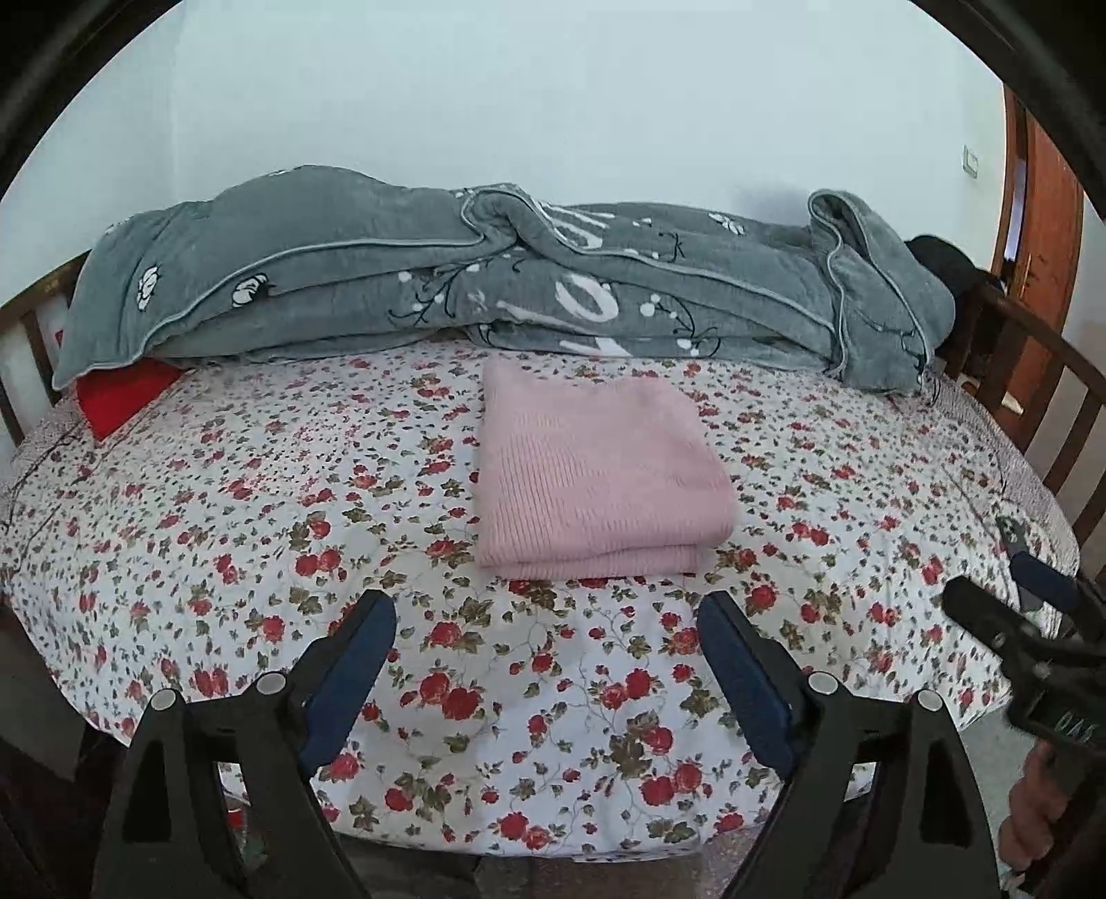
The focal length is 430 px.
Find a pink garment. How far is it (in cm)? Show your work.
Pixel: (596, 478)
Edges: (480, 465), (730, 483)
Size in the image = √((730 - 480)² + (483 - 465)²) = 251 px
Real size ≈ 19.7 cm
Distance from the camera = focal length · real size / size in the image = 430 · 19.7 / 251 = 33.7 cm
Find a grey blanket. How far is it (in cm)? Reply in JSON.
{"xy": [312, 260], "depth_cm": 47.8}
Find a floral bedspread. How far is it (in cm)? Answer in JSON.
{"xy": [190, 550], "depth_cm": 29.4}
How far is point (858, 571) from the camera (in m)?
0.299
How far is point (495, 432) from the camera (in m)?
0.366
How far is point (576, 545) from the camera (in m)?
0.284
